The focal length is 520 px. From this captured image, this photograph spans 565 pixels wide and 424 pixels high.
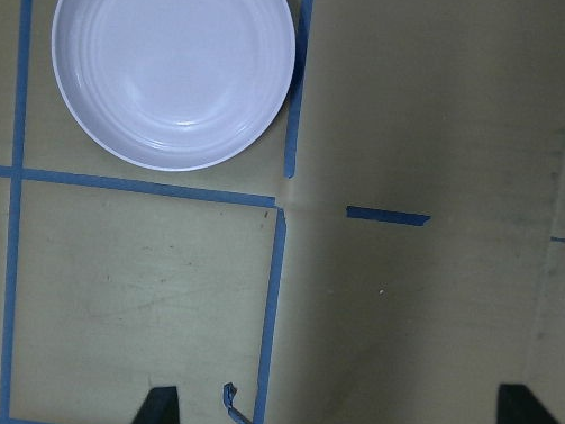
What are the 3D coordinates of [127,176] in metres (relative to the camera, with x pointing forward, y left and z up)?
(0.469, 0.138, 0.032)

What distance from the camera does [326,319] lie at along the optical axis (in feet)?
1.563

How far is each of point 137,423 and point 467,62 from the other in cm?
40.6

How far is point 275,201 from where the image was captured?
46.4cm

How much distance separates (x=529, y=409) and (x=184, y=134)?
0.376m

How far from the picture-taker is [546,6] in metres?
0.426

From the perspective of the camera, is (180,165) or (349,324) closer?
(180,165)

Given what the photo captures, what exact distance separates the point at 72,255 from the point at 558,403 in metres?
0.468

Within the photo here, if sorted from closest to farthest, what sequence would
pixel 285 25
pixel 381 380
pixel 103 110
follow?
pixel 285 25 → pixel 103 110 → pixel 381 380

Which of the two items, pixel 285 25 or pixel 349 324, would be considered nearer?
pixel 285 25

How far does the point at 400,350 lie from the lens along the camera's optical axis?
476 millimetres

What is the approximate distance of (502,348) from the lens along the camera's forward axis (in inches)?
18.55

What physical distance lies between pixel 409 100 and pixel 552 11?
5.50 inches

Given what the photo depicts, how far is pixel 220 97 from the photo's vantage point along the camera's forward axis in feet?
1.471

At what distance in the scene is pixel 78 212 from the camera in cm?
47.6

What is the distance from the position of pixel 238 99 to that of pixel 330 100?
80mm

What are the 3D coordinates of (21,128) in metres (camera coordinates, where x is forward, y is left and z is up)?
(0.468, 0.231, 0.074)

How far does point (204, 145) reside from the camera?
1.479 ft

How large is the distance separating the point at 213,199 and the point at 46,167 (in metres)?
0.153

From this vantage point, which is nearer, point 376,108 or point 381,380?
point 376,108

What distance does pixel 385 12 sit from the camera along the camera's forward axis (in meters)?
0.434

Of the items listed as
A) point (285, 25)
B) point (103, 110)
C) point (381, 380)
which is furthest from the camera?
point (381, 380)

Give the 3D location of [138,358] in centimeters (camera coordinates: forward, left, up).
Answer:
(49.3, 13.4, -13.6)
